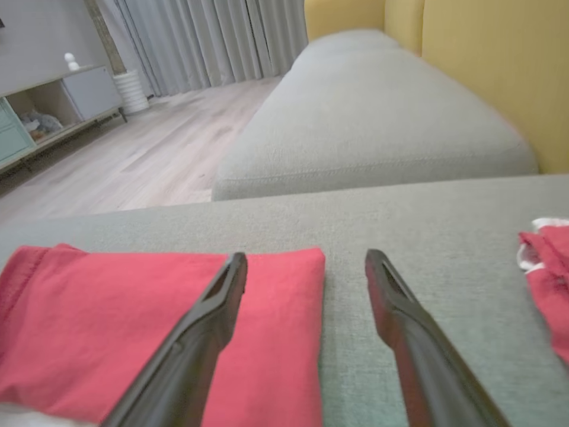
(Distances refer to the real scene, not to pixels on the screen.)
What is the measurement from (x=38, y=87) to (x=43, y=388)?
2837 mm

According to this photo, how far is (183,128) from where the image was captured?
2.197 m

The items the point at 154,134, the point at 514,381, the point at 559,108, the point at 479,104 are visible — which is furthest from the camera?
the point at 154,134

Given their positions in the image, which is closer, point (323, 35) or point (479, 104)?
point (479, 104)

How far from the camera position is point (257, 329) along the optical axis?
151mm

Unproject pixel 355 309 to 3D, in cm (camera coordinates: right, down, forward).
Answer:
(4.4, 6.0, 17.7)

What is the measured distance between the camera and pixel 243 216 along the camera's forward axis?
0.322 m

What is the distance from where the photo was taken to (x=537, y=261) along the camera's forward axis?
170 millimetres

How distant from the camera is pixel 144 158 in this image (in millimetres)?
1796

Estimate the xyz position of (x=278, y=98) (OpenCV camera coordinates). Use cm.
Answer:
(-1.6, -31.9, 84.4)

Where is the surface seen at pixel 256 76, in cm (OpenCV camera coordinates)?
(-30.1, -151.7, 339.5)

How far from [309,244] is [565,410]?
180 mm

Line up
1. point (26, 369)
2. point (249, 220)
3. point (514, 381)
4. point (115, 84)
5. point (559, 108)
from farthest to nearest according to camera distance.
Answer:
point (115, 84) > point (559, 108) > point (249, 220) > point (26, 369) > point (514, 381)

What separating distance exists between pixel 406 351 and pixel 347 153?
435 millimetres

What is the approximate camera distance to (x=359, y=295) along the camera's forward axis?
0.612 feet

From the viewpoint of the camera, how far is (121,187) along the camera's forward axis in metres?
1.494

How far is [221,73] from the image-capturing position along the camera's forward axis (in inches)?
135.28

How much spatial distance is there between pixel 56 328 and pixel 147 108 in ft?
11.234

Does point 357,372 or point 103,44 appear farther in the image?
point 103,44

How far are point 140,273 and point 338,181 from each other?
0.349 m

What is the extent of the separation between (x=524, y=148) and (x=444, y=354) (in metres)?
0.505

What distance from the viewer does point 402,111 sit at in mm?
538
